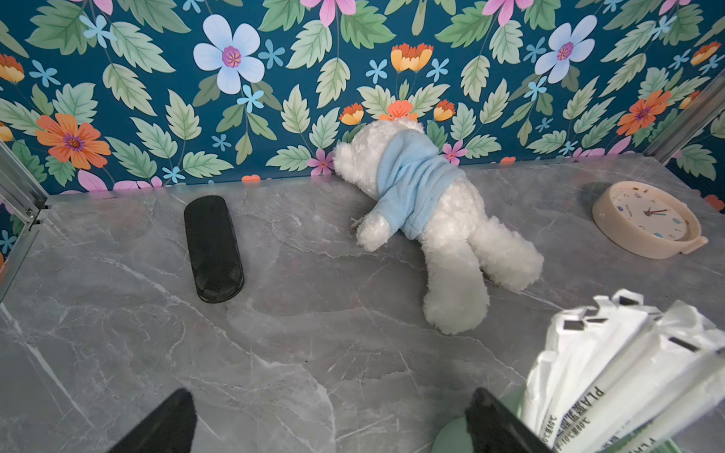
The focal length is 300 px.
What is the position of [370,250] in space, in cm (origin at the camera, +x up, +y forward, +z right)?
(-3.1, 40.4, 0.8)

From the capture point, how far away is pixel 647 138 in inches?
26.35

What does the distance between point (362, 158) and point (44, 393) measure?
0.442 meters

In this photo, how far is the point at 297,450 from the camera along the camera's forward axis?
0.936 feet

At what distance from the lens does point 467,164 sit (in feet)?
1.968

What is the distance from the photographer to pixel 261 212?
462 millimetres

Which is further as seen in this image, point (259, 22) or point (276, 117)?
point (276, 117)

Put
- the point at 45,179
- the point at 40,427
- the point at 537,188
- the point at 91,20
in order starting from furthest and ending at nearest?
the point at 537,188, the point at 45,179, the point at 91,20, the point at 40,427

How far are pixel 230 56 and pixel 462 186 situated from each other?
0.335 metres

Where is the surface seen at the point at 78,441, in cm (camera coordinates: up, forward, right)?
(-19.6, 26.2, -27.5)

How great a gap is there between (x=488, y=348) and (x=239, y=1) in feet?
1.602

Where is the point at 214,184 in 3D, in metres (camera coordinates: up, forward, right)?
(0.066, 0.482, -0.248)

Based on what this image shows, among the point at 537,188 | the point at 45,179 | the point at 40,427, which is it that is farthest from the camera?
the point at 537,188

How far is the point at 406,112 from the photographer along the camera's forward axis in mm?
492

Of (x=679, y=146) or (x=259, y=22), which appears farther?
(x=679, y=146)

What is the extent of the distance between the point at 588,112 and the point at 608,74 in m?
0.062

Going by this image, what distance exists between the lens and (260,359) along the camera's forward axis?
33.2 cm

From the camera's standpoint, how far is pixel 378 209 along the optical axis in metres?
0.395

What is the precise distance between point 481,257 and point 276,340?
0.284 metres

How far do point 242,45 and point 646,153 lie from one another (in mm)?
819

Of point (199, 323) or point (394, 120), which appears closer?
point (199, 323)

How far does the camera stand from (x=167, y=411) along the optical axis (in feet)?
0.250

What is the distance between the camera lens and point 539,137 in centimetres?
59.9
